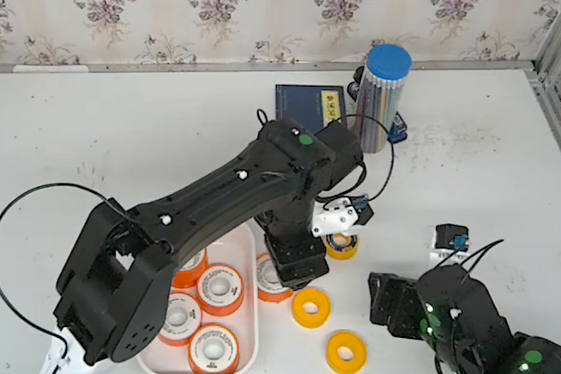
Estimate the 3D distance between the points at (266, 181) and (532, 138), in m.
0.74
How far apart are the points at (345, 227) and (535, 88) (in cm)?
64.0
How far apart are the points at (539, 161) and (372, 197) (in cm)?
47.0
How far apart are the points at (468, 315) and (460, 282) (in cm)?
3.6
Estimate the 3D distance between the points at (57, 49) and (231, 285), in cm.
60.7
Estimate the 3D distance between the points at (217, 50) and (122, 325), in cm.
77.8
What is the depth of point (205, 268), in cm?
92.3
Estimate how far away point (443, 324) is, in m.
0.65
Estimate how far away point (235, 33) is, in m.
1.23
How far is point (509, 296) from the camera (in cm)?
94.1
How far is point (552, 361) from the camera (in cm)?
60.0
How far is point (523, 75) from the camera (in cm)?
123.8
